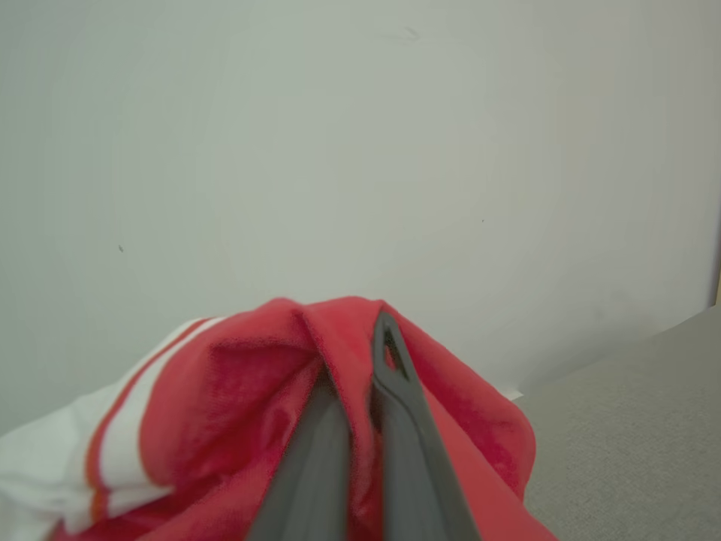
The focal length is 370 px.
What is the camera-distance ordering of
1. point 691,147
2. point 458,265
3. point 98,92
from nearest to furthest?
1. point 98,92
2. point 458,265
3. point 691,147

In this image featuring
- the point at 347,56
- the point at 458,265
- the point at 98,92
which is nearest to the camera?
the point at 98,92

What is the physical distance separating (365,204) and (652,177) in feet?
2.028

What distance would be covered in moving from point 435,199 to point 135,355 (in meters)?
0.467

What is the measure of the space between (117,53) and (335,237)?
0.321 m

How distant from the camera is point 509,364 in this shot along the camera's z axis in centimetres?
68.0

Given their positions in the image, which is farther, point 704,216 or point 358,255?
point 704,216

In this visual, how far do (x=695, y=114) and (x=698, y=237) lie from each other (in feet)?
0.904

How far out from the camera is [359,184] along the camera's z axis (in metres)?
0.528

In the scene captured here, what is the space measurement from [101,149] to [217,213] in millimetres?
138

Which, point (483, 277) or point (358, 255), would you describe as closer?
point (358, 255)

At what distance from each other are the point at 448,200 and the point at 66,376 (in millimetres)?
569

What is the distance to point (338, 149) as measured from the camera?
0.511 m

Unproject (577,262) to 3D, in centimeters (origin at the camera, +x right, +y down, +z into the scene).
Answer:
(41.6, -1.6, 69.0)

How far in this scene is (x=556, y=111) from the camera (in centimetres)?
61.6

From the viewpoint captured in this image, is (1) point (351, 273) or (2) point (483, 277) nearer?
(1) point (351, 273)

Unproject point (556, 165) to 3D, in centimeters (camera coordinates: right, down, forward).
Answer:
(34.0, -18.2, 63.5)

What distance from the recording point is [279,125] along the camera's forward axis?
48.3 centimetres

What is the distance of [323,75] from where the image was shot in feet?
1.608

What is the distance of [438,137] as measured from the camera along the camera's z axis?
21.85 inches

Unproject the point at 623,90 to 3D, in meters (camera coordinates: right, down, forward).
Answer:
(0.476, -0.327, 0.655)

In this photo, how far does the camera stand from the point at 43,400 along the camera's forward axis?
43.6 centimetres

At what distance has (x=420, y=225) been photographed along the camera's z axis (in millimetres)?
569
